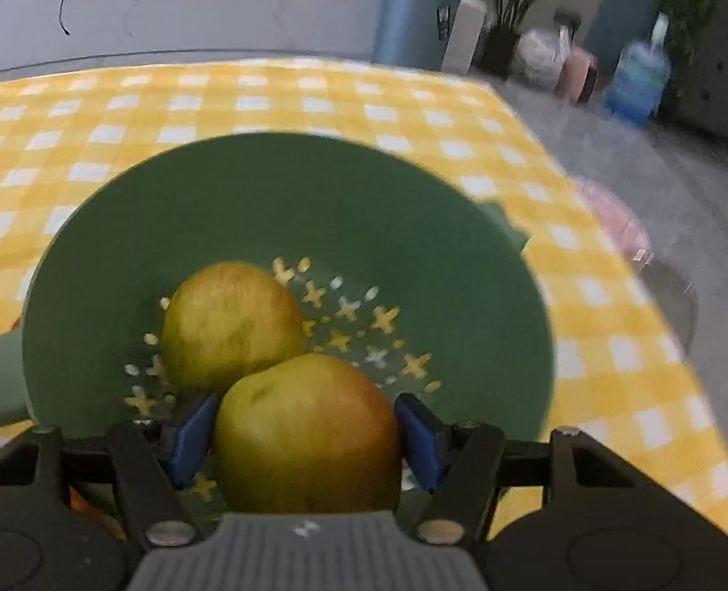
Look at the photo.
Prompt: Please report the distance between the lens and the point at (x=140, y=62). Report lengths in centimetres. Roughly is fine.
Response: 131 cm.

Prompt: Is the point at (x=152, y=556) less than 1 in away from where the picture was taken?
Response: No.

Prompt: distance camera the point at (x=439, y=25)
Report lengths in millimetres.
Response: 1287 mm.

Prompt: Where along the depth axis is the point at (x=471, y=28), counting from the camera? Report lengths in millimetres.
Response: 1516 mm.

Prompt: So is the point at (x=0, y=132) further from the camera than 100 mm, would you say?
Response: Yes.

